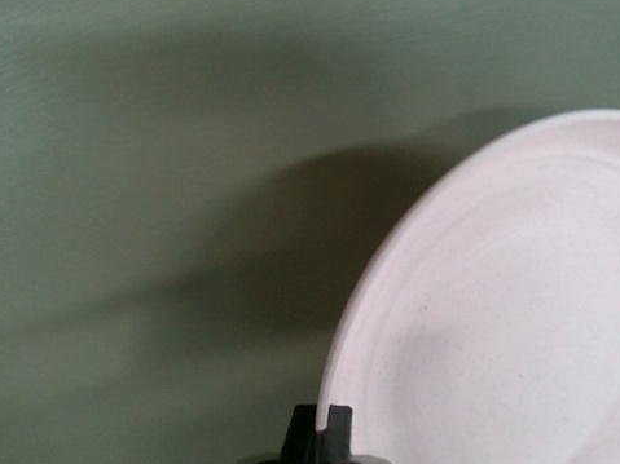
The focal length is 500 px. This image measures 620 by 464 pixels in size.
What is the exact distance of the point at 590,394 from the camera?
18.3 cm

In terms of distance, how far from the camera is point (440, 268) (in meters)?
0.154

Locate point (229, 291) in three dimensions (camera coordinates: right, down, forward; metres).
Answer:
(-0.032, 0.024, 0.204)

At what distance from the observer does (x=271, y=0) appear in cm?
18.2

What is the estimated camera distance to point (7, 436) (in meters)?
0.194

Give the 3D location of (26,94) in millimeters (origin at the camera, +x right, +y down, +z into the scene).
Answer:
(-90, -43, 169)

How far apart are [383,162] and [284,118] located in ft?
0.148

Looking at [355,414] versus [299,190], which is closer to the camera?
[355,414]

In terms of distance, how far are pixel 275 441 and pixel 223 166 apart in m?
0.126

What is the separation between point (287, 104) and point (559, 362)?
0.461 ft

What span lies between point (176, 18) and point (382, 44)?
0.076 meters

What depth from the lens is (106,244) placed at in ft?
0.615

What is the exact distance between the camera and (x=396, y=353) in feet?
0.511

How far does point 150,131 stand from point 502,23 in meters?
0.149

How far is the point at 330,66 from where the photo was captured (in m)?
0.194

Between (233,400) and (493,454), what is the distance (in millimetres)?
110

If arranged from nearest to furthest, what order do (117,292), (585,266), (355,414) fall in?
(355,414), (585,266), (117,292)

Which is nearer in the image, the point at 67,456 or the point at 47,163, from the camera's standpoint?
the point at 47,163

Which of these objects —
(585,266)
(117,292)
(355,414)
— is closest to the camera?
(355,414)

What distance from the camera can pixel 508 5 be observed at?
0.208 meters

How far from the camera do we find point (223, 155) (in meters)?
0.191

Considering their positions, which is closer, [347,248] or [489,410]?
[489,410]

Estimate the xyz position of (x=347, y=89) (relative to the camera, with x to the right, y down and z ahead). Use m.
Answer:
(0.015, -0.055, 0.198)
